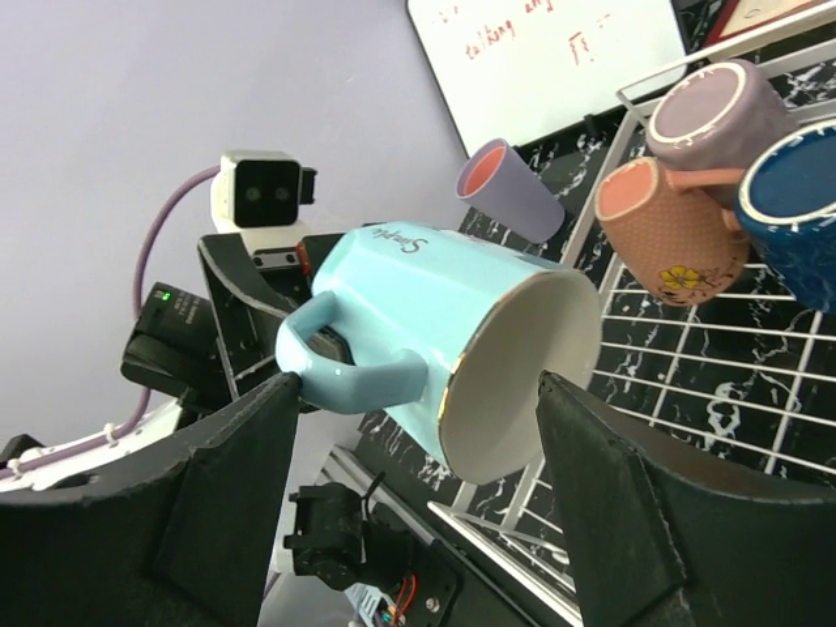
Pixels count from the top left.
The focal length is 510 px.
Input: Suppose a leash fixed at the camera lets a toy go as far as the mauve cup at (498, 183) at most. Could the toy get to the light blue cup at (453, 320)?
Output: yes
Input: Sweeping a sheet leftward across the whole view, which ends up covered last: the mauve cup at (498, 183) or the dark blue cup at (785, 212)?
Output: the mauve cup
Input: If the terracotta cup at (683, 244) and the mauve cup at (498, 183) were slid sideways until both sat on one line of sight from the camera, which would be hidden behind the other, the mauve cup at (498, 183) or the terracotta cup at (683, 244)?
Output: the mauve cup
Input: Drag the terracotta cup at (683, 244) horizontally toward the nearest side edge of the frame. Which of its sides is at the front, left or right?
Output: right
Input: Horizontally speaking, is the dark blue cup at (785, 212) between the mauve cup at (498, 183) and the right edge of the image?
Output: yes
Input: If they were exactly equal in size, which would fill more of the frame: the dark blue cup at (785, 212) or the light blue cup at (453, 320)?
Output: the light blue cup
